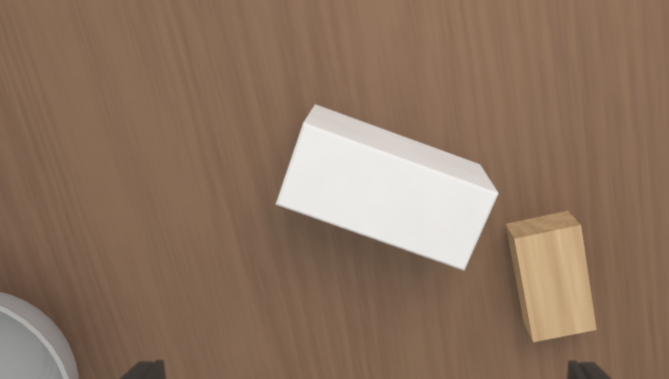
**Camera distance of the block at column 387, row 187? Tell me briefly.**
In this image, the depth of the block at column 387, row 187 is roughly 32 centimetres.

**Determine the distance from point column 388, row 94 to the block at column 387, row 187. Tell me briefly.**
distance from point column 388, row 94 to the block at column 387, row 187 is roughly 7 centimetres

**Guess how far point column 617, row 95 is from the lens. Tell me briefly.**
The range from the camera to point column 617, row 95 is 36 centimetres.

